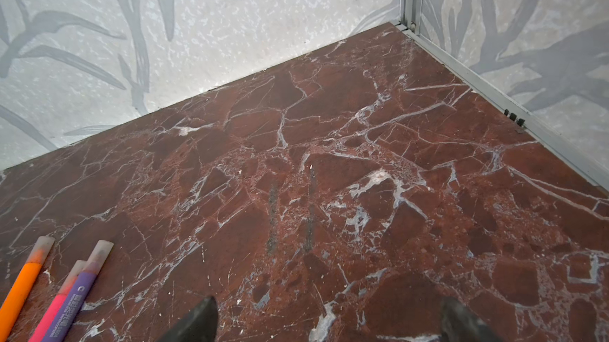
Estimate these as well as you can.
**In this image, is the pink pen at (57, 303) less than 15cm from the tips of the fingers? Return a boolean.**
false

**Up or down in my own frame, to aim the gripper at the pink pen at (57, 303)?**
down

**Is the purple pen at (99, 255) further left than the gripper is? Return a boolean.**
true

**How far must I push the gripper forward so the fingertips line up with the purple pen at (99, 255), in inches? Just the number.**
6.0

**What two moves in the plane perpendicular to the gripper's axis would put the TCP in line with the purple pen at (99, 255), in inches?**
10.6 to the left, then 4.9 down

